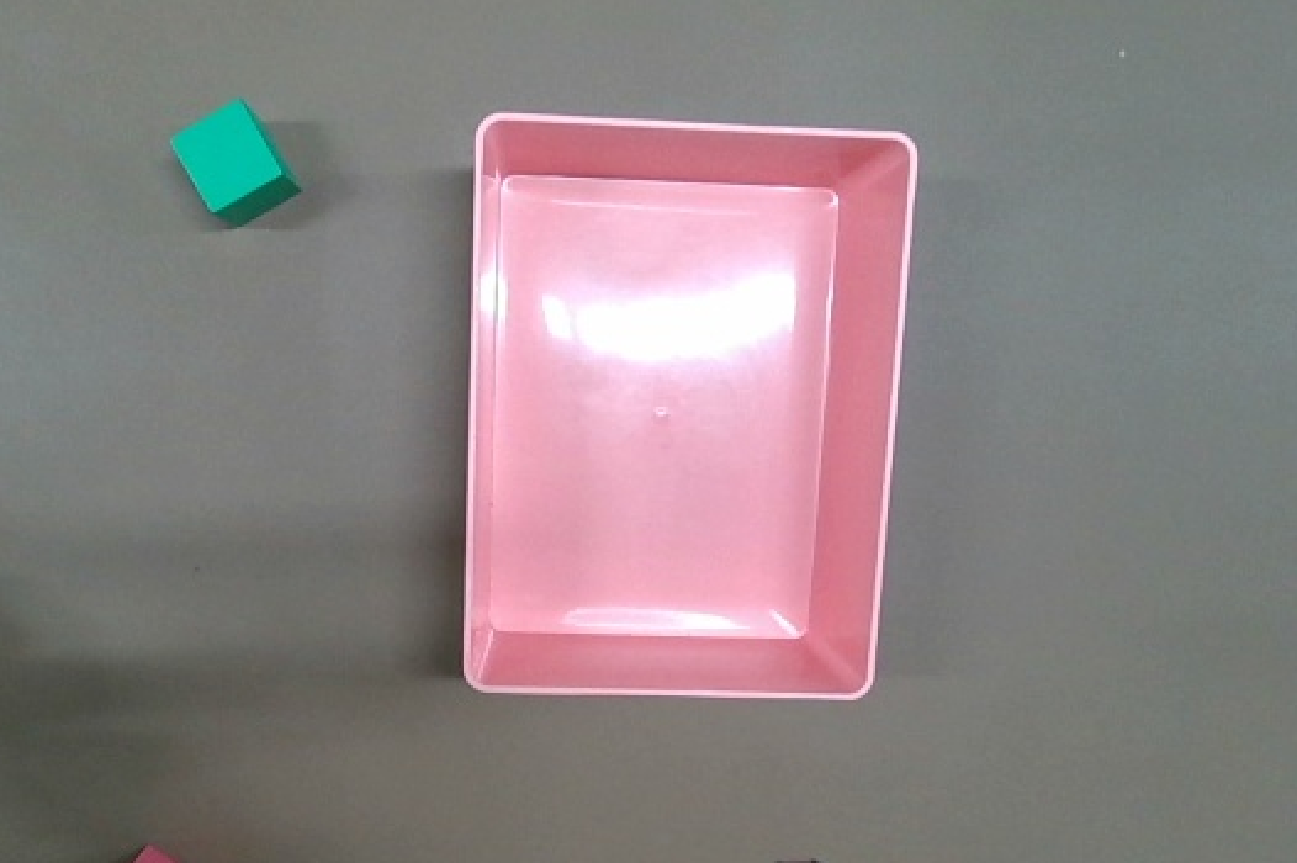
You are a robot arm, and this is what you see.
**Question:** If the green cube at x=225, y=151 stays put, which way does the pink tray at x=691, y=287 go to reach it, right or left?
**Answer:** left

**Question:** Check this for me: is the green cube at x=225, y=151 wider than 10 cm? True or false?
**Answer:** false

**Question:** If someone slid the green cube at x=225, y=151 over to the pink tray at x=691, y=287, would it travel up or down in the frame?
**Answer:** down

